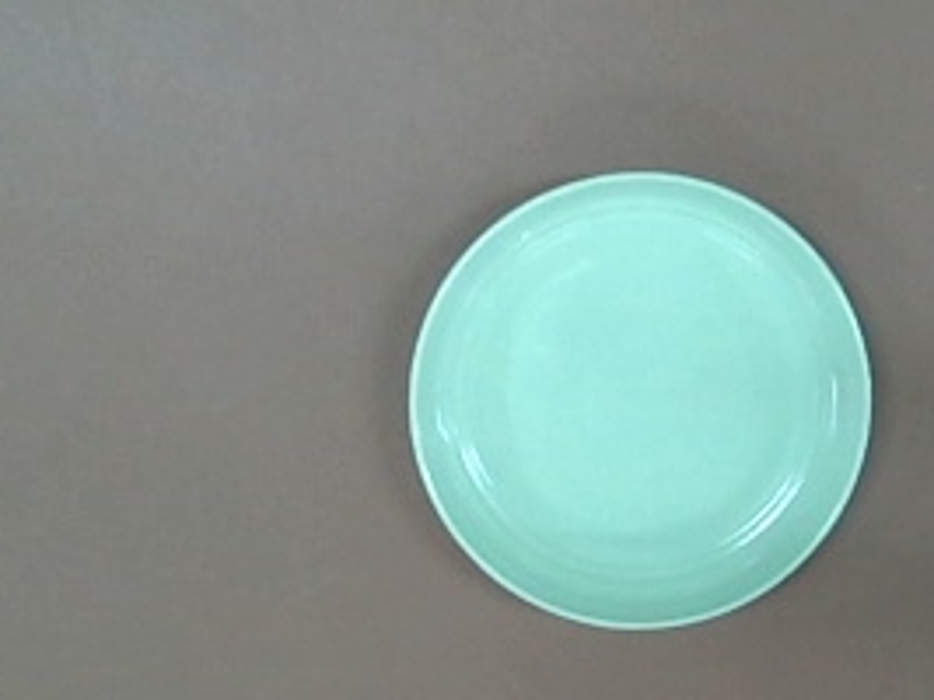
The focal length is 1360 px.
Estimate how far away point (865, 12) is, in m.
0.589
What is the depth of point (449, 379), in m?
0.595
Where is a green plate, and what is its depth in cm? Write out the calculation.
Position in the image: (638, 376)
Opposite edges: (479, 563), (803, 239)
Apparent span = √((803 − 479)² + (563 − 239)²) = 458 px
Actual span ≈ 20.0 cm
Depth = focal length × actual span ÷ apparent span = 1360 × 20.0 ÷ 458 = 59.4 cm
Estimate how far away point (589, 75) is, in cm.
59.0
